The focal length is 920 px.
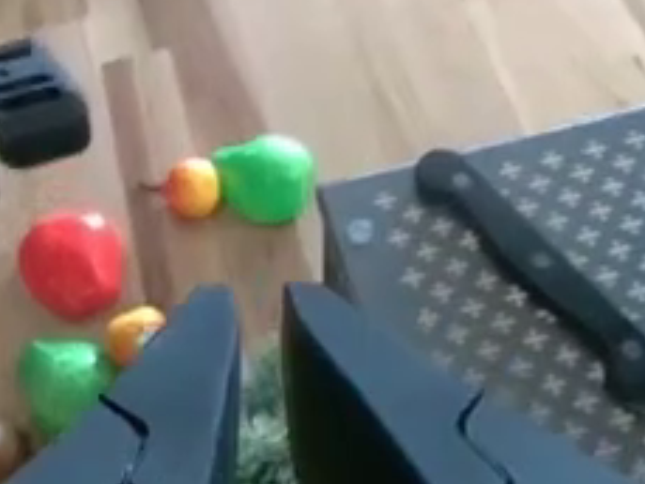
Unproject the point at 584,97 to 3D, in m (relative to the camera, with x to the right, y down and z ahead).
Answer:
(0.142, -0.082, 0.527)

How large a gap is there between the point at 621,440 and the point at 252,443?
116 millimetres

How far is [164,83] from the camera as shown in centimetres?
53.6

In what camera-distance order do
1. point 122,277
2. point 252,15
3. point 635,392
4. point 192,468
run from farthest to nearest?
point 252,15
point 122,277
point 635,392
point 192,468

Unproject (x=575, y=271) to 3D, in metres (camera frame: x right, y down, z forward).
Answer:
(0.083, 0.009, 0.323)

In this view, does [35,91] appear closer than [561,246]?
Yes

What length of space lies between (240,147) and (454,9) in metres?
0.164

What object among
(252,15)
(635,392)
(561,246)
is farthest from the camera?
(252,15)

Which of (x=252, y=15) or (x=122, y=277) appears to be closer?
(x=122, y=277)

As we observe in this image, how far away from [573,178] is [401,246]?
6.9cm

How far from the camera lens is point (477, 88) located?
20.88 inches

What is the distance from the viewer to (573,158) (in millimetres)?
354

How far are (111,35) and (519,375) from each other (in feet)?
1.151

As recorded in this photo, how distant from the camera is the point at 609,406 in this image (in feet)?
1.033

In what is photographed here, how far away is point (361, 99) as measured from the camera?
1.735 ft

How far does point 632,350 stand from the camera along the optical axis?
1.026ft

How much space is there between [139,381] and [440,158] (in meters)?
0.275

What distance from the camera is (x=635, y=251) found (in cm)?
33.7

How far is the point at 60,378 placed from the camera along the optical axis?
1.429 ft

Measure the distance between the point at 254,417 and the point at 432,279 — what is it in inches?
3.09

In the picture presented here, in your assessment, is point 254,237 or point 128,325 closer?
point 128,325

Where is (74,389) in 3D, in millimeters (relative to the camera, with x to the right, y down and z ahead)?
(-120, 71, 435)

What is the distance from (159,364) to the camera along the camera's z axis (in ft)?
0.263
